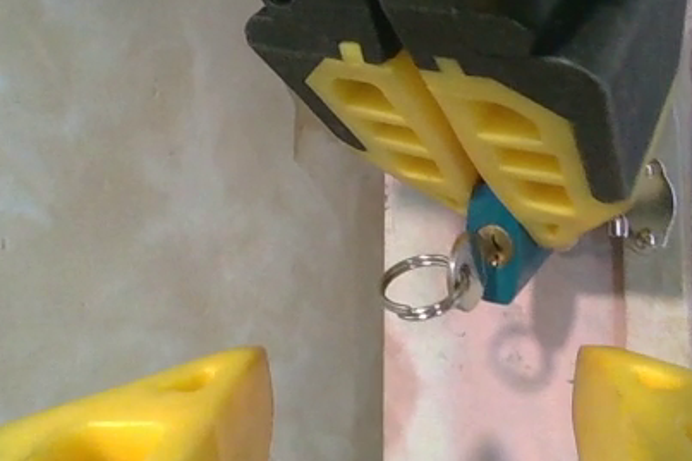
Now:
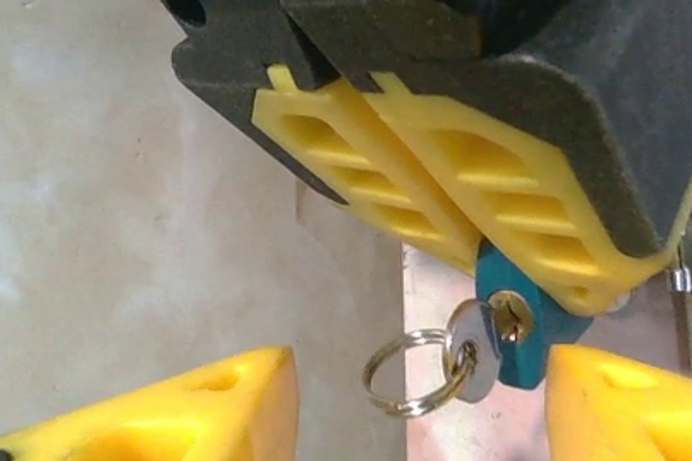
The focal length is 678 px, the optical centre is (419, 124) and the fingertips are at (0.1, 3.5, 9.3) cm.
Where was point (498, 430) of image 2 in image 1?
[462, 347]
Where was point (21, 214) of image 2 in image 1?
[52, 145]
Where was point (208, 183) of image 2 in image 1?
[217, 122]
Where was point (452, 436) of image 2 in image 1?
[423, 351]
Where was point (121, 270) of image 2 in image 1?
[140, 201]
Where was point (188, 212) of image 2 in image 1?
[199, 148]
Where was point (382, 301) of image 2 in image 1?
[366, 237]
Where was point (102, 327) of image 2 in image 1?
[124, 254]
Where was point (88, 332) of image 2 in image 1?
[112, 259]
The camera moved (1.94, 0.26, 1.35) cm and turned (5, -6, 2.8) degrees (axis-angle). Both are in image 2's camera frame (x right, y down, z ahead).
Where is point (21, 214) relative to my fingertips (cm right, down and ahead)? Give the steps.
Match in image 1: (52, 145)
Lens distortion: small
Corrected for the turn = (52, 145) rotated by (-5, 6, -2.8) degrees = (140, 218)
Disparity in x = 140 − 21 = 119 px
Pixels from centre = 140 − 419 = -279 px
Depth = (focal length × move right − pixels from centre × move ahead) / disparity = (678 × 1.94 − (-279) × 1.35) / 119 = (1315.32 − (-376.65)) / 119 = 1691.97 / 119 = 14.2 cm
Right of the camera = (x − centre x) × depth / focal length = (21 − 419) × 14.2 / 678 = -8.3 cm
Down from the camera = (y − centre y) × depth / focal length = (214 − 124) × 14.2 / 678 = 1.9 cm
Offset = (right, down, depth) − fingertips = (-8.3, 1.9, 14.2) − (0.1, 3.5, 9.3) = (-8.4, -1.6, 4.9) cm
If I closed now, would that point be between the fingertips? no
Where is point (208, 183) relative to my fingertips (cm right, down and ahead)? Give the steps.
Match in image 1: (217, 122)
Lens distortion: small
Corrected for the turn = (217, 122) rotated by (-5, 6, -2.8) degrees = (293, 189)
Disparity in x = 293 − 208 = 85 px
Pixels from centre = 293 − 419 = -126 px
Depth = (focal length × move right − pixels from centre × move ahead) / disparity = (678 × 1.94 − (-126) × 1.35) / 85 = (1315.32 − (-170.1)) / 85 = 1485.42 / 85 = 17.5 cm
Right of the camera = (x − centre x) × depth / focal length = (208 − 419) × 17.5 / 678 = -5.4 cm
Down from the camera = (y − centre y) × depth / focal length = (183 − 124) × 17.5 / 678 = 1.5 cm
Offset = (right, down, depth) − fingertips = (-5.4, 1.5, 17.5) − (0.1, 3.5, 9.3) = (-5.5, -2.0, 8.2) cm
If I closed now, would that point be between the fingertips? no
